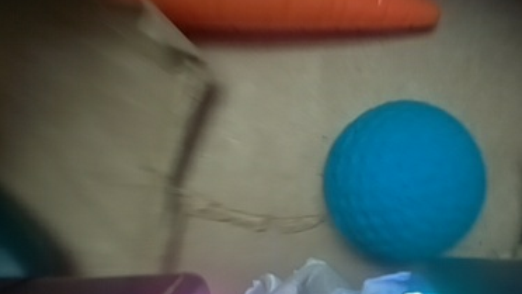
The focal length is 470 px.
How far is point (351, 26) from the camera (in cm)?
13.2
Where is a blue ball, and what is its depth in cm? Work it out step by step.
Location: (404, 168)
Edges: (324, 181), (484, 181)
Apparent size = 484 - 324 = 160 px
Physical size: about 3.7 cm
Distance from the camera = focal length * physical size / apparent size = 470 * 3.7 / 160 = 10.9 cm
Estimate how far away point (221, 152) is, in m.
0.135
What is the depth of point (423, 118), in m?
0.106
